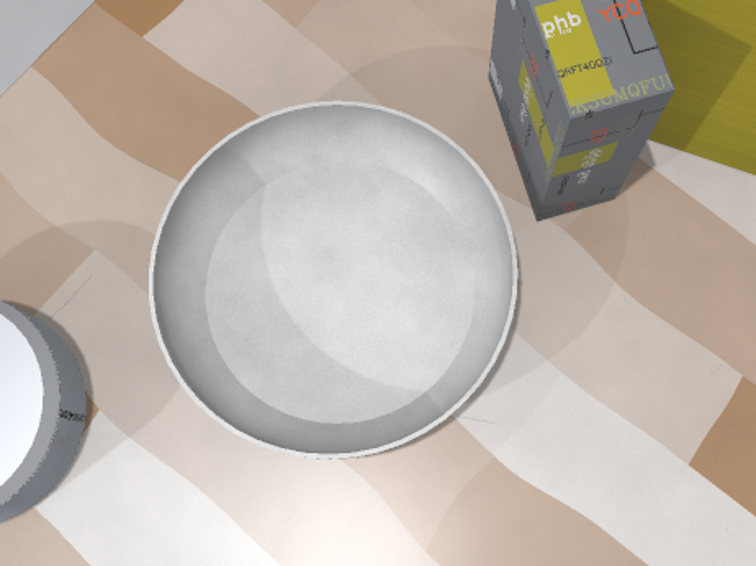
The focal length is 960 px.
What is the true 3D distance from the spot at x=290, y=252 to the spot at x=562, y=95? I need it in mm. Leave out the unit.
140
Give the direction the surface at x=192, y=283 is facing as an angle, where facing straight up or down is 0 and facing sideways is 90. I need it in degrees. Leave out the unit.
44
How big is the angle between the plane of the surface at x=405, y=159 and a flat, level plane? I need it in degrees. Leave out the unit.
45
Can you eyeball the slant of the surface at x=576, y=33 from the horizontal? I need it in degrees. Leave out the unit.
0
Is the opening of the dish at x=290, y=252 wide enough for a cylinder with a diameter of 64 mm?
yep
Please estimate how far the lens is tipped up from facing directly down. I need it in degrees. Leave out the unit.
14
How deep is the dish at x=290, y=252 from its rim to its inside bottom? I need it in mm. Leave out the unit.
25
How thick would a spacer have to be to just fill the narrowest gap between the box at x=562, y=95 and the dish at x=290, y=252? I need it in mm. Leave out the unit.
15
